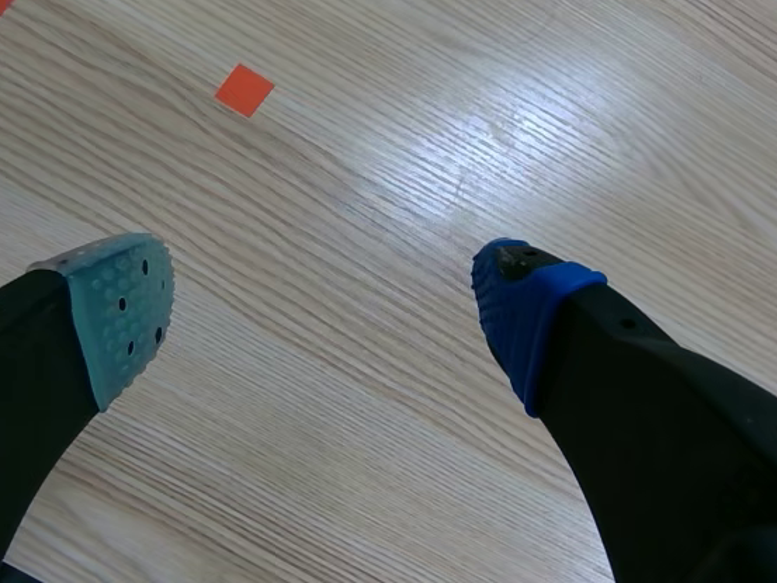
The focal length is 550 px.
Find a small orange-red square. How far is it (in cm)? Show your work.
Location: (245, 90)
Endpoints: (232, 109), (255, 74)
Size in pixels = sqrt((255 - 232)^2 + (109 - 74)^2) = 42 px
True size ≈ 2.0 cm
Depth = focal length * true size / size in pixels = 550 * 2.0 / 42 = 26.2 cm
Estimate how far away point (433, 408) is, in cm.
24.5
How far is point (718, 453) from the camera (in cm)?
6.6
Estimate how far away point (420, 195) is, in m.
0.258
